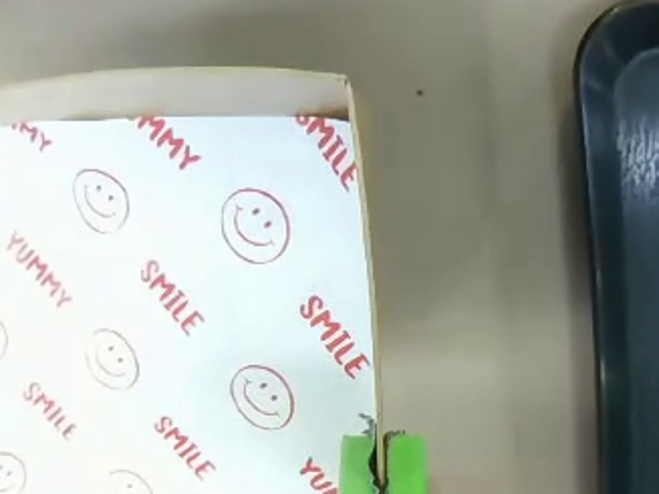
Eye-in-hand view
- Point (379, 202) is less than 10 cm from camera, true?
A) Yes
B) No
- B
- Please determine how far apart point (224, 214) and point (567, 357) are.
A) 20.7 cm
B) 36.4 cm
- A
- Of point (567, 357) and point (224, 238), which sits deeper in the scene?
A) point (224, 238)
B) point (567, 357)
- B
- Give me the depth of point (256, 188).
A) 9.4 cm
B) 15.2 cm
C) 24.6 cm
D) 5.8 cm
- B
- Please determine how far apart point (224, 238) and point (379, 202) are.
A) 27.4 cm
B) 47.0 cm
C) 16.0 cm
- C
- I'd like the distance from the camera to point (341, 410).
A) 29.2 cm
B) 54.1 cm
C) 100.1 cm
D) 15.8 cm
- D
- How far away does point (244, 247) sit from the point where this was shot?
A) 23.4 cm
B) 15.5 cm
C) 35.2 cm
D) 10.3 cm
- B
